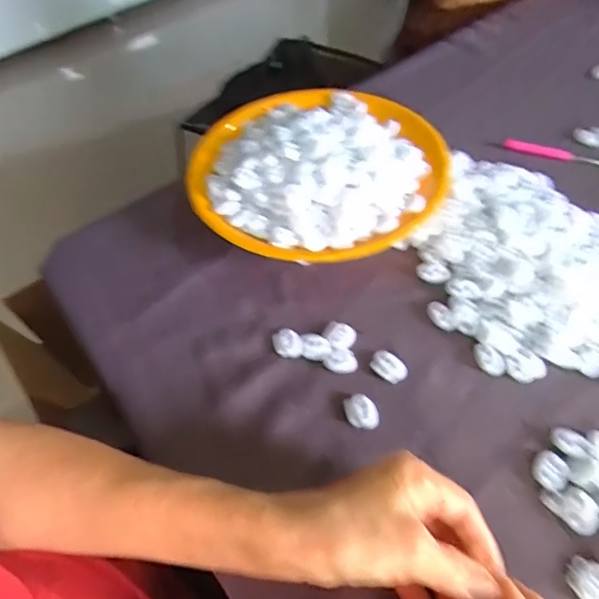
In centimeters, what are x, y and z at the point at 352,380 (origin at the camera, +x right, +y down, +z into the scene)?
(4.0, 6.1, 34.9)

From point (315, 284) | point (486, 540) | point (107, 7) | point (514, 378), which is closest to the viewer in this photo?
point (486, 540)

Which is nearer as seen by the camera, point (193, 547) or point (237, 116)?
point (193, 547)

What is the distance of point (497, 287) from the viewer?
0.377 m

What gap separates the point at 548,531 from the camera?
0.284m

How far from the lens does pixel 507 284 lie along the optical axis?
0.377 metres

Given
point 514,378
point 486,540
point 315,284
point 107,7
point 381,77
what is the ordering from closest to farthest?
point 486,540 < point 514,378 < point 315,284 < point 381,77 < point 107,7

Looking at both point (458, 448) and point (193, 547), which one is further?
point (458, 448)

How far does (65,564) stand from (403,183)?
0.388m

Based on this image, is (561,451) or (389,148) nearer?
(561,451)

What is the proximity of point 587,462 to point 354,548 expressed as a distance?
0.178 m

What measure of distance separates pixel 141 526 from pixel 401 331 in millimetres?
230

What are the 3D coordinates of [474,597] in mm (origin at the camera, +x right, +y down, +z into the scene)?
(90, 152, 236)

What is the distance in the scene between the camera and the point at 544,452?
1.002ft

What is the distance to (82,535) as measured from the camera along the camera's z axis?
0.256m

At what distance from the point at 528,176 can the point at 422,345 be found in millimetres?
229

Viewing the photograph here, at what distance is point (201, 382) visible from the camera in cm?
35.2

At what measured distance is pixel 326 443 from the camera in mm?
324

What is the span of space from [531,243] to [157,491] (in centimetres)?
34.8

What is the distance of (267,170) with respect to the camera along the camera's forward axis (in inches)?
16.59

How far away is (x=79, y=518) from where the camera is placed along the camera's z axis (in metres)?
0.250

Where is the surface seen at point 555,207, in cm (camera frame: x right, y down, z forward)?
(23.8, -8.5, 42.9)

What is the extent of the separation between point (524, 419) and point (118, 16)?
240.8cm
